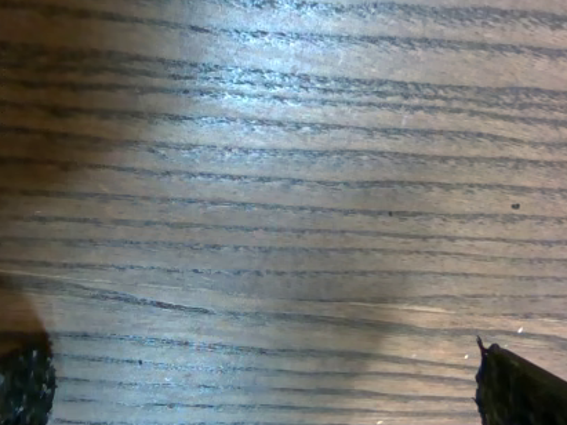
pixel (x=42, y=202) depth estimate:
84 mm
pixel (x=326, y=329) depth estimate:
116 mm
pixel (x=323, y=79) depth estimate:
94 mm
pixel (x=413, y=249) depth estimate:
116 mm
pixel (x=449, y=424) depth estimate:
144 mm
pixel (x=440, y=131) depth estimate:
107 mm
